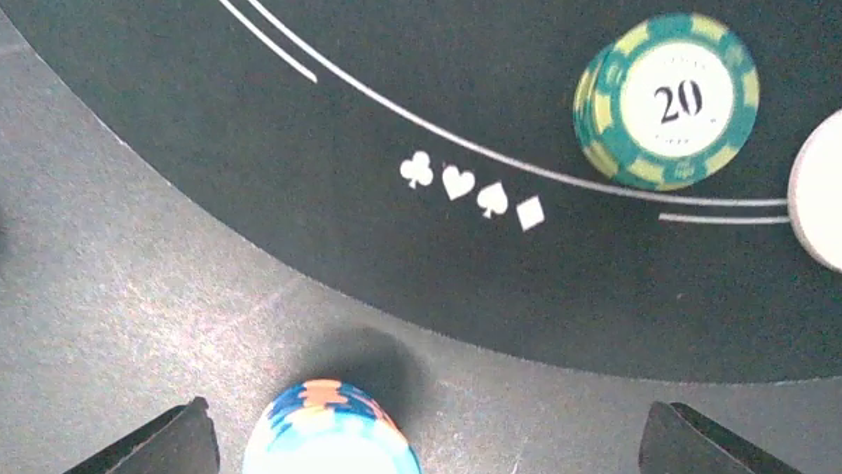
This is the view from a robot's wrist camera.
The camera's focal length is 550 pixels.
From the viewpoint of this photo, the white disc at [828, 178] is 14.4 cm away.
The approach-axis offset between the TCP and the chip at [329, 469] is 1.8 cm.
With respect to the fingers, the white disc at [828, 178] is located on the right.
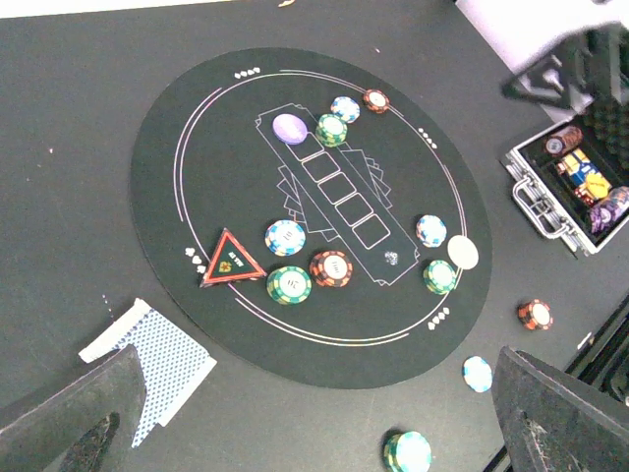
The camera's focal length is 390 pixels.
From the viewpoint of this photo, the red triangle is 39.6 cm away.
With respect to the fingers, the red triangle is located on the left.
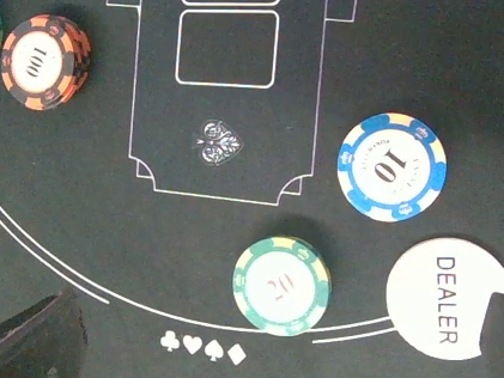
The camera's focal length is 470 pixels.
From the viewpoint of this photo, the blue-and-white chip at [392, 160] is 17.5 cm away.
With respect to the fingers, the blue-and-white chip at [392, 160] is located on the right.
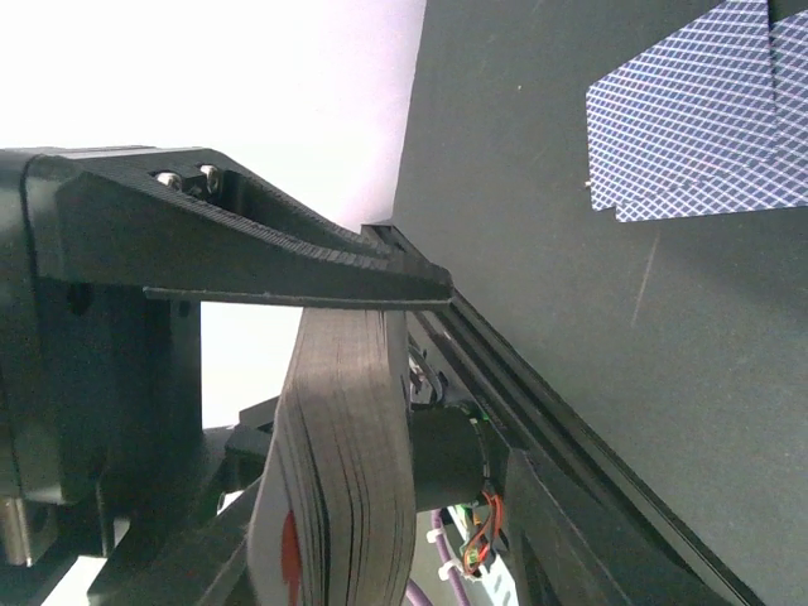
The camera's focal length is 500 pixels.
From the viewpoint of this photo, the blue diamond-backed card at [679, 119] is 19.7 cm away.
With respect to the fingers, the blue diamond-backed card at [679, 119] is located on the right.
